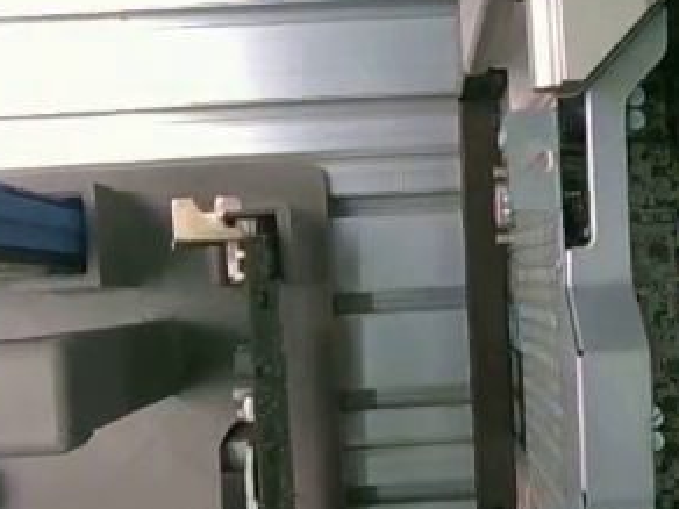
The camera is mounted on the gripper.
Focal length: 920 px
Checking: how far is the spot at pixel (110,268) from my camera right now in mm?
353 millimetres
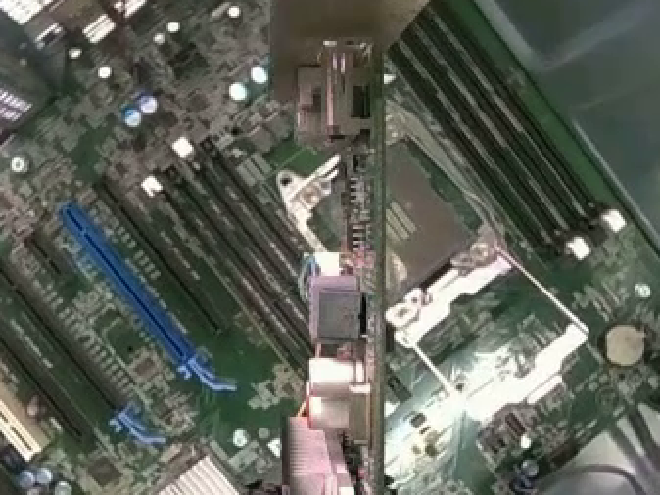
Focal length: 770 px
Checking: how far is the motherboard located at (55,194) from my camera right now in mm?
353 millimetres
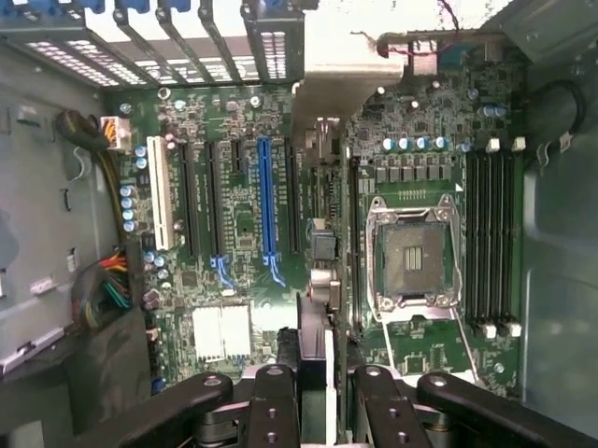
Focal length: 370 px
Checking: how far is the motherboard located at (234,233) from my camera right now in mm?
293 millimetres
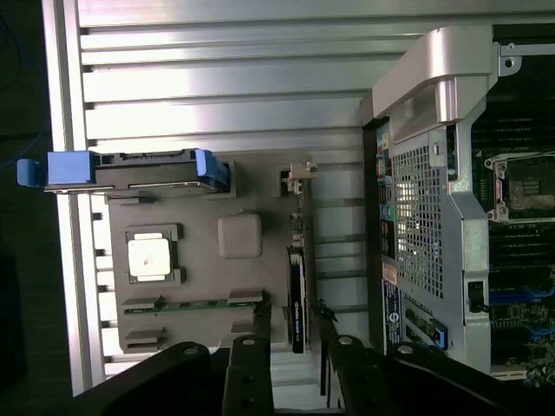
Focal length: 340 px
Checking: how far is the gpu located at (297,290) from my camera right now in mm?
298 millimetres
